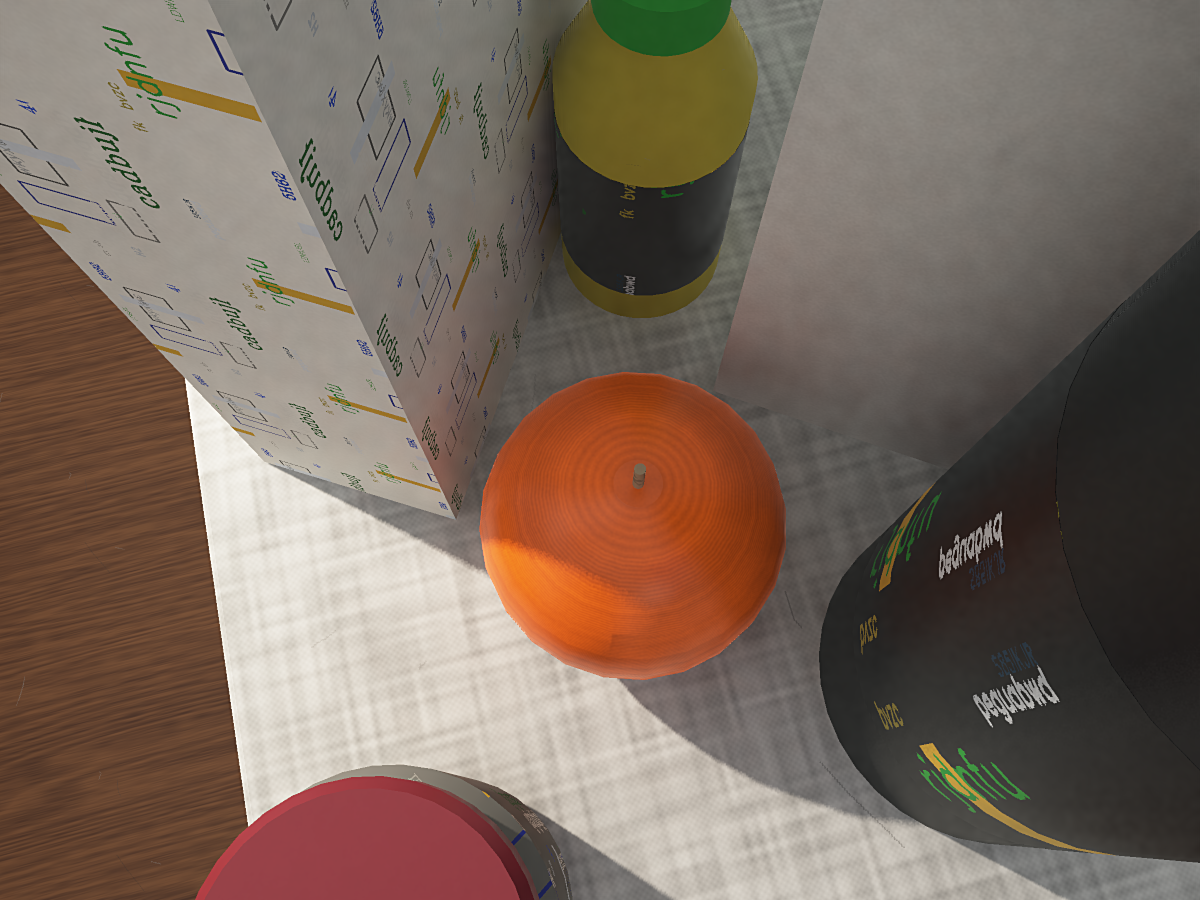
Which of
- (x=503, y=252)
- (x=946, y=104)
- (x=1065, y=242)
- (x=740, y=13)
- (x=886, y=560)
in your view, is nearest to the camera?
(x=946, y=104)

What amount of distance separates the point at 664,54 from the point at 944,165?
6.7cm

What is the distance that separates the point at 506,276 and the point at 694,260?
0.06 metres

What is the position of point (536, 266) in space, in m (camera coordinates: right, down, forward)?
(-0.018, -0.053, 0.305)

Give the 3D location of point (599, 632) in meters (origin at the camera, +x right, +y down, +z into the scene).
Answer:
(0.000, 0.040, 0.232)

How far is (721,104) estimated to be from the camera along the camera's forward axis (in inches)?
9.29

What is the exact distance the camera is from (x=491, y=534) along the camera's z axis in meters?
0.24

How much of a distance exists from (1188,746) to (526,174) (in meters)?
0.19

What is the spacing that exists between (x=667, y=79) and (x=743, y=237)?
0.11 metres

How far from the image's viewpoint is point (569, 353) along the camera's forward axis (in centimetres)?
31.4

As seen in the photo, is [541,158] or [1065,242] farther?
[541,158]

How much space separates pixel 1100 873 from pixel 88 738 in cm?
101.4

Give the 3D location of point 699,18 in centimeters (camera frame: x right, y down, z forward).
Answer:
(2.0, -8.7, 21.3)

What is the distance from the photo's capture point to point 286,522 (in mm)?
297

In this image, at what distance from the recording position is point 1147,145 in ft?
0.54

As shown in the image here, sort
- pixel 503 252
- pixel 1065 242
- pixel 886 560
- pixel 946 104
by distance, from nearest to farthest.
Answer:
pixel 946 104 → pixel 1065 242 → pixel 886 560 → pixel 503 252

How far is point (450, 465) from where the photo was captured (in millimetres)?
270

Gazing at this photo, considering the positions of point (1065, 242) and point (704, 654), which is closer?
point (1065, 242)

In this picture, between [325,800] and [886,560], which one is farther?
[886,560]

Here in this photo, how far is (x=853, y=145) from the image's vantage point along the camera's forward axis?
189mm

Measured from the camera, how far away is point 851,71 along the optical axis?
17.2 centimetres

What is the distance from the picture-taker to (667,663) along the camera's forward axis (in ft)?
0.79

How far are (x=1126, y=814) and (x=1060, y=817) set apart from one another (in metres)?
0.03
